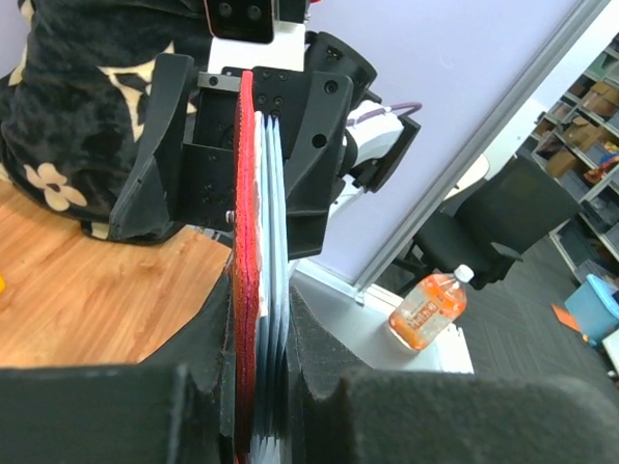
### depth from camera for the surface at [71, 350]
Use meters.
It's 0.571 meters away.

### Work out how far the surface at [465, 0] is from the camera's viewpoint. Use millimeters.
722 millimeters from the camera.

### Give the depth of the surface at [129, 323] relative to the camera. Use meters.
It's 0.651 meters away.

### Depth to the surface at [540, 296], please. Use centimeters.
390.6 centimeters or so.

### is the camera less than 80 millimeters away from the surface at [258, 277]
Nope

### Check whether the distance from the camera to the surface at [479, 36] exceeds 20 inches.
Yep

